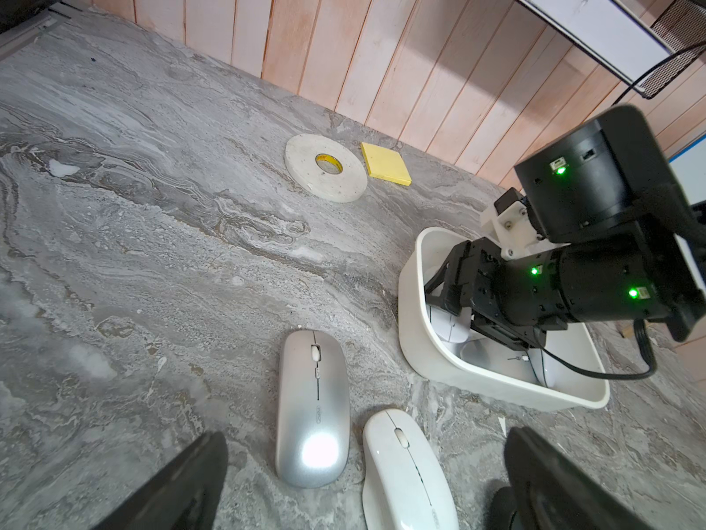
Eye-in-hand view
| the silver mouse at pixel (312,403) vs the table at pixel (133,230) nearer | silver mouse |
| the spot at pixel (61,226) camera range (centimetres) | 25.1 |
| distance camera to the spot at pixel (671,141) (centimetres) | 60.4 |
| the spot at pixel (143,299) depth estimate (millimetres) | 242 |
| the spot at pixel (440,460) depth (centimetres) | 25.4 |
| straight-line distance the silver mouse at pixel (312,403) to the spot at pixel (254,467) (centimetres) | 5.3 |
